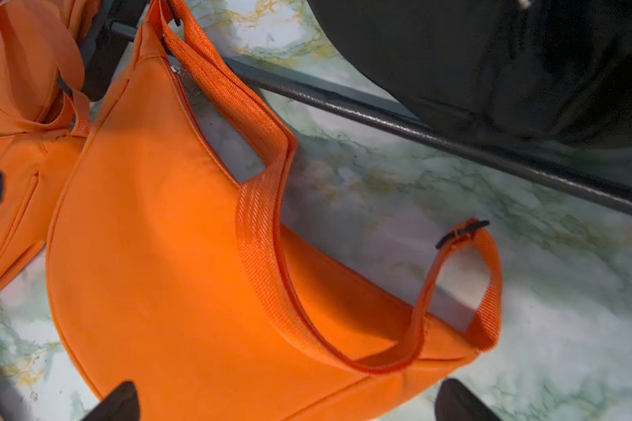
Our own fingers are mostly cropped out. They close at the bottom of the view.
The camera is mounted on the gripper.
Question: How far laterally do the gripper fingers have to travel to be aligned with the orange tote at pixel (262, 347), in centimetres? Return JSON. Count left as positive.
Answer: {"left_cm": 1.1}

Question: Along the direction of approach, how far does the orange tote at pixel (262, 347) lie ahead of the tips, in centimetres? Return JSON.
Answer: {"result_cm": 8.1}

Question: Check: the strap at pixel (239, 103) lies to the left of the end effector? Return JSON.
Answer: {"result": true}

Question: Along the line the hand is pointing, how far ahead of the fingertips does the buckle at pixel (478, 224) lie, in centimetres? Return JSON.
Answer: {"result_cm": 11.6}

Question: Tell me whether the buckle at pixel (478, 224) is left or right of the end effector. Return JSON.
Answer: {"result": "right"}

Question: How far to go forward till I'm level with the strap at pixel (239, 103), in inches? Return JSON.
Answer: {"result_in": 7.8}

